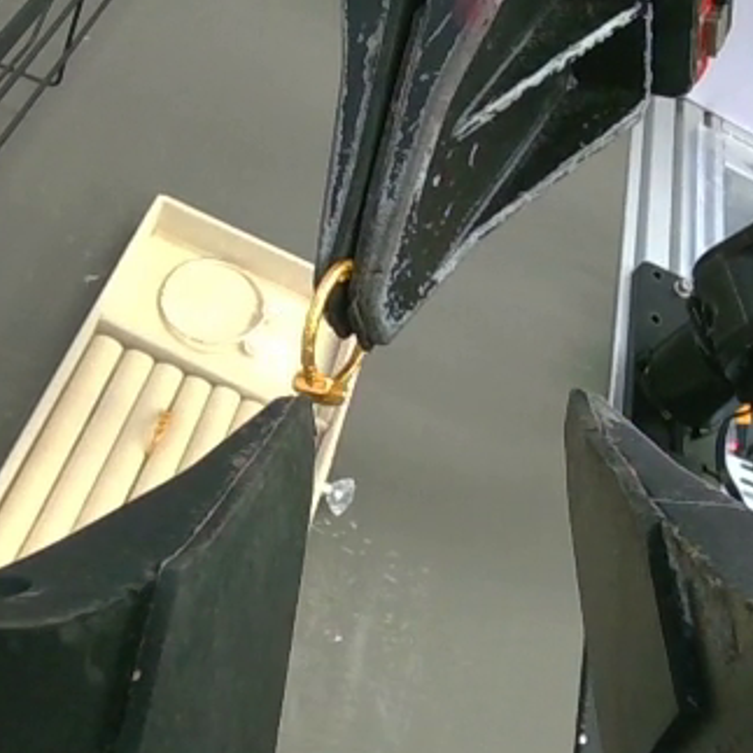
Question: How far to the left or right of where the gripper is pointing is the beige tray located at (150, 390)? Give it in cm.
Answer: 13.8 cm left

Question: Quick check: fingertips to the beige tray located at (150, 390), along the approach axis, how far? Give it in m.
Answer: 0.168 m

